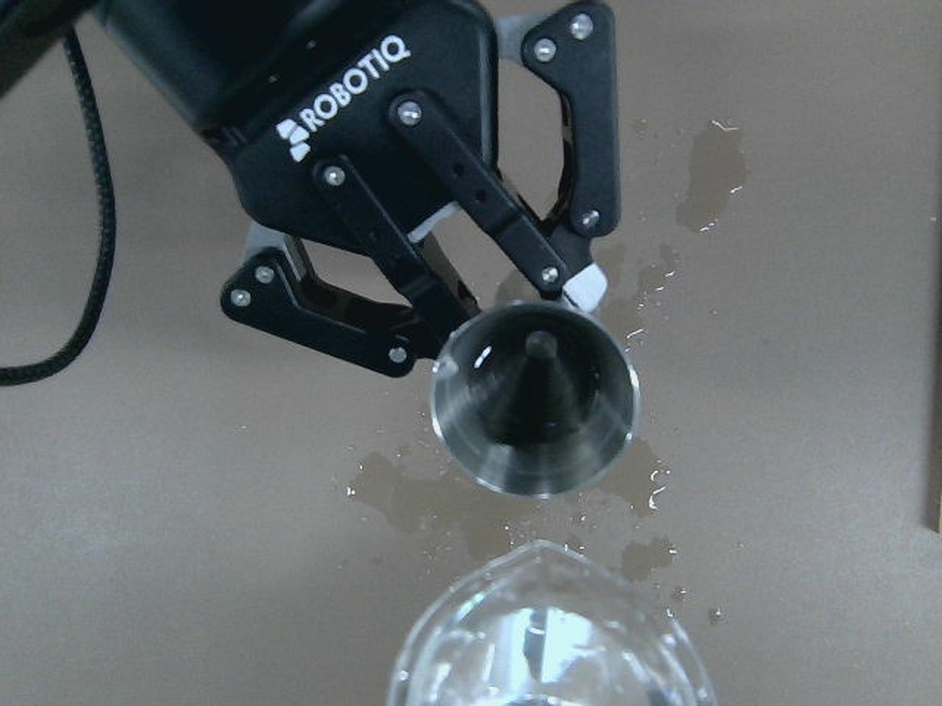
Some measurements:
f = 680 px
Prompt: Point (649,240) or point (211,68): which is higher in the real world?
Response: point (211,68)

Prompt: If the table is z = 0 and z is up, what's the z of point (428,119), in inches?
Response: around 8 inches

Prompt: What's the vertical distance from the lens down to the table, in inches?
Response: around 15 inches

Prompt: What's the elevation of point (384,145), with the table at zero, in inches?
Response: around 8 inches

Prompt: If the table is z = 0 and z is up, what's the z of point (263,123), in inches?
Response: around 8 inches

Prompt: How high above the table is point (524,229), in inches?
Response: around 7 inches

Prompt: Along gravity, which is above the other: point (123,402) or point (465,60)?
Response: point (465,60)

